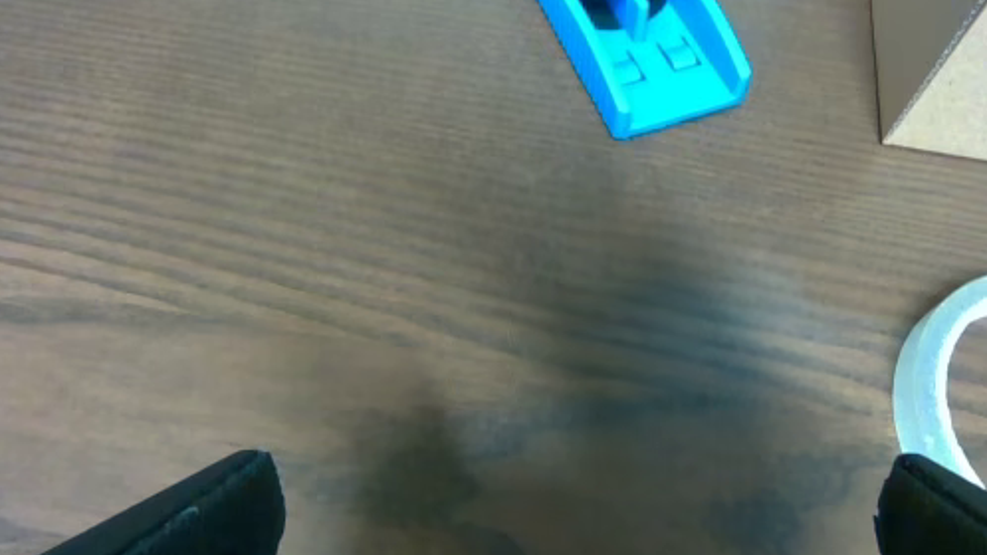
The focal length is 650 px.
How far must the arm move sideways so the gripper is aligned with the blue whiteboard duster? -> From here, 23 mm to the right.
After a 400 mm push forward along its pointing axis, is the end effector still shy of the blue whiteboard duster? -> No.
